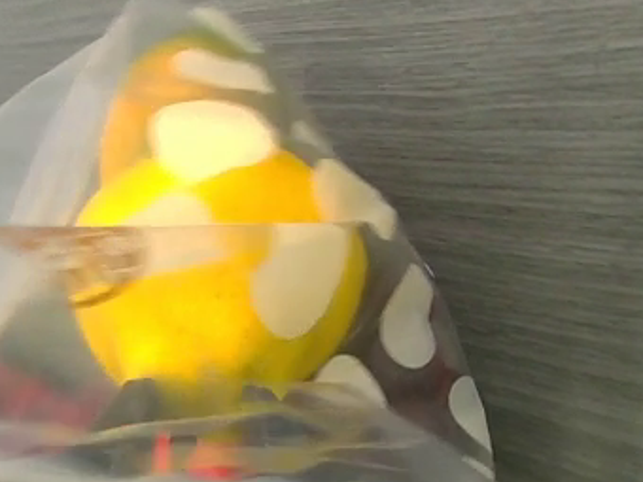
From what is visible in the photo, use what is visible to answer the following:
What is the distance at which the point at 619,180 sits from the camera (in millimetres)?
240

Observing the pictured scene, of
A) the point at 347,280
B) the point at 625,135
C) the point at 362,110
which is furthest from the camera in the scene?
the point at 362,110

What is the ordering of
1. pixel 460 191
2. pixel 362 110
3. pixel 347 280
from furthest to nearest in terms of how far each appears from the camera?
1. pixel 362 110
2. pixel 460 191
3. pixel 347 280

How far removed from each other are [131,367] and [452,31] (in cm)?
19.0

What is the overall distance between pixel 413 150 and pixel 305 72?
64 millimetres

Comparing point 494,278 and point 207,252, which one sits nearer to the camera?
point 207,252

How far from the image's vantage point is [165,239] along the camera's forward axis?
150mm

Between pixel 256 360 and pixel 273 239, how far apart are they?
27mm

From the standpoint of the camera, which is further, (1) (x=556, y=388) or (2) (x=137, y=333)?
(1) (x=556, y=388)

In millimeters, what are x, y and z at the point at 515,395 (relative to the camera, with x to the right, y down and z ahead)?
(63, 51, 251)

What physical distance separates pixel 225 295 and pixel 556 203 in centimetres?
14.2

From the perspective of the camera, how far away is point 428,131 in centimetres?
28.0

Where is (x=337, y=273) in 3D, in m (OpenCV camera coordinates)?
(0.003, 0.007, 0.161)

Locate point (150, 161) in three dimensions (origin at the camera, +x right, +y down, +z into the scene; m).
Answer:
(-0.040, -0.018, 0.170)

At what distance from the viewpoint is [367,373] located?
167 millimetres

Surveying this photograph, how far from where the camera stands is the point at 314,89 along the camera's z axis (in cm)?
31.4

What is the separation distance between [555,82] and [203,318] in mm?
161

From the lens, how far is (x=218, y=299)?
14.4 cm

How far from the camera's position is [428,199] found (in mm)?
278

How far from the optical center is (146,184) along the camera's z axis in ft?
0.543

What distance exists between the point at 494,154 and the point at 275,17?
123 millimetres

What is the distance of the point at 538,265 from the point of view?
0.824 ft

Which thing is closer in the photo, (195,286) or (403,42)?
(195,286)
